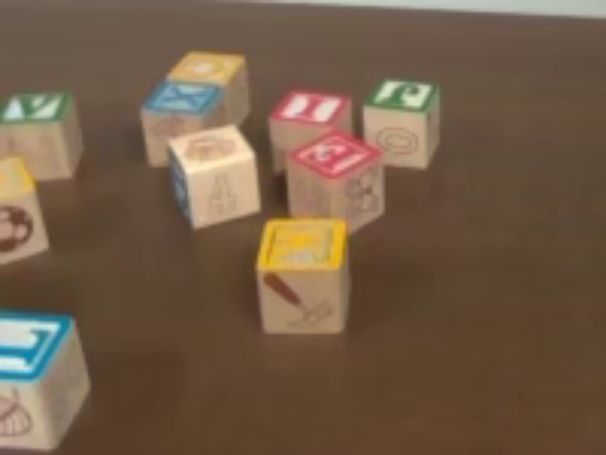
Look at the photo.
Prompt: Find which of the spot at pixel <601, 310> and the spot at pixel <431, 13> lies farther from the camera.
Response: The spot at pixel <431, 13>.

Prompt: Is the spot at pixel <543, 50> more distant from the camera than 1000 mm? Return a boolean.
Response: False

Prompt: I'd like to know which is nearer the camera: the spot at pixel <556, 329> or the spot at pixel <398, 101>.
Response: The spot at pixel <556, 329>.

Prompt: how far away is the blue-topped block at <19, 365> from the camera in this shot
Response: About 329 mm.

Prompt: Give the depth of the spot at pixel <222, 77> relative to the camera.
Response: About 487 mm.

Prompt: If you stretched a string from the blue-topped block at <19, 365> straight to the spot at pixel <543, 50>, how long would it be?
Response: About 359 mm.

